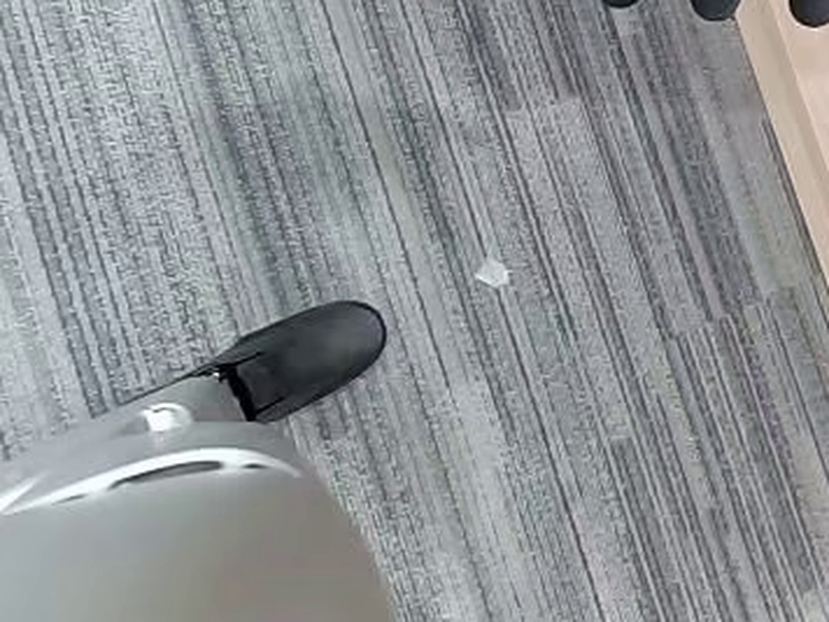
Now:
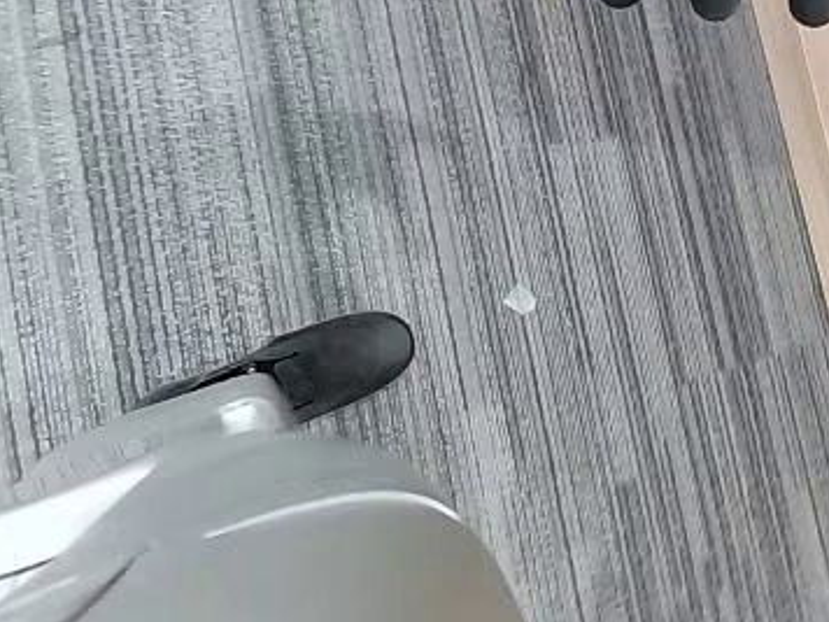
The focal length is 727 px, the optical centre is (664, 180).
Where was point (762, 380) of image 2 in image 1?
[753, 326]
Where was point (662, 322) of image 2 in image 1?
[644, 280]
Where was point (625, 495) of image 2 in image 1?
[621, 453]
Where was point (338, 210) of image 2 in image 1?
[291, 202]
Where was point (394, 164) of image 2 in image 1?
[344, 148]
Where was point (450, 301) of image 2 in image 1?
[419, 282]
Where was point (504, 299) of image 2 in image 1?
[475, 274]
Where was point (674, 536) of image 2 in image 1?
[675, 488]
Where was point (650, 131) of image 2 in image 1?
[613, 86]
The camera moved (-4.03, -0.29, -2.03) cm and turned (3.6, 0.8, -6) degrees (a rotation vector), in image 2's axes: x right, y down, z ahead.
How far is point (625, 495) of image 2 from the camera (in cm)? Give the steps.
Same point in image 1: (621, 453)
Lens distortion: small
Corrected for the turn = (621, 453) rotated by (-3.6, -0.8, 6) degrees = (578, 500)
Parallax in x = 578 - 625 = -47 px
Pixels from centre = 578 - 664 = -86 px
Depth = (focal length * move right - pixels from centre * move ahead) / parallax = (727 * (-4.03) - (-86) * (-2.03)) / (-47) = (-2929.81 - 174.58) / (-47) = -3104.39 / (-47) = 66.1 cm
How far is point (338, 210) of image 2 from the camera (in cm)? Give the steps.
Same point in image 1: (291, 202)
Lens distortion: small
Corrected for the turn = (291, 202) rotated by (-3.6, -0.8, 6) degrees = (275, 208)
Parallax in x = 275 - 338 = -63 px
Pixels from centre = 275 - 664 = -389 px
Depth = (focal length * move right - pixels from centre * move ahead) / parallax = (727 * (-4.03) - (-389) * (-2.03)) / (-63) = (-2929.81 - 789.67) / (-63) = -3719.48 / (-63) = 59.0 cm
